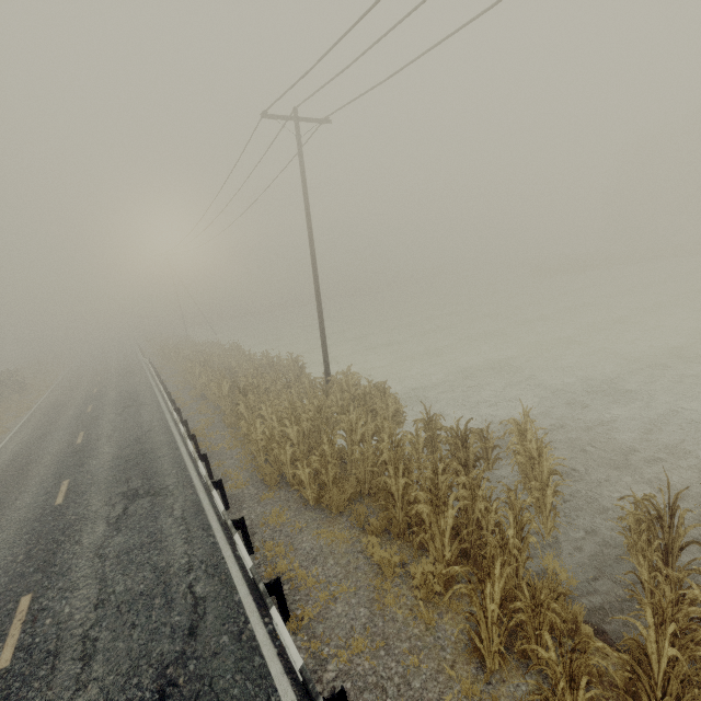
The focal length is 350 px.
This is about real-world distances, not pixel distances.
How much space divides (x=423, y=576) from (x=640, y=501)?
361cm

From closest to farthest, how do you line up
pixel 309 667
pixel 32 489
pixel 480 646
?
pixel 480 646
pixel 309 667
pixel 32 489

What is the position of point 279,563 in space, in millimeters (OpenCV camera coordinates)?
(-1409, 4248, 6988)

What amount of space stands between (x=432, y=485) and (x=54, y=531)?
32.5 ft

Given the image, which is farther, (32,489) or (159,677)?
(32,489)

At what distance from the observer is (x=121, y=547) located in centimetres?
820

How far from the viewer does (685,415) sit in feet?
34.2

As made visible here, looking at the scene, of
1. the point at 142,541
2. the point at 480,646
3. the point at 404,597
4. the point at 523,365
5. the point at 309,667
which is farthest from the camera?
the point at 523,365

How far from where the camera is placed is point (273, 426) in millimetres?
12562

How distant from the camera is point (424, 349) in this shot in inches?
949

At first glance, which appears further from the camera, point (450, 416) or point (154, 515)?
point (450, 416)

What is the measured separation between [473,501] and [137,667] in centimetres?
608

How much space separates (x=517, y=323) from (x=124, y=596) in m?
27.8

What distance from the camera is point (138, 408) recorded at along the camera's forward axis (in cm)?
1955

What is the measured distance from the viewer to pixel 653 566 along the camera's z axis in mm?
5551

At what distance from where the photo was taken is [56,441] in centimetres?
1623

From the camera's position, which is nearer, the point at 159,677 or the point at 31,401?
the point at 159,677

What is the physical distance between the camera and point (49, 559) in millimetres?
8188

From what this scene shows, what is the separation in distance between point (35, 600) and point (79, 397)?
2196 cm

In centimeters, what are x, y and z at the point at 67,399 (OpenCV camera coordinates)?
(-2006, 345, 2483)

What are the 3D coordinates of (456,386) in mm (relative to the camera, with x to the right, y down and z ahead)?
(4839, 1630, 16047)
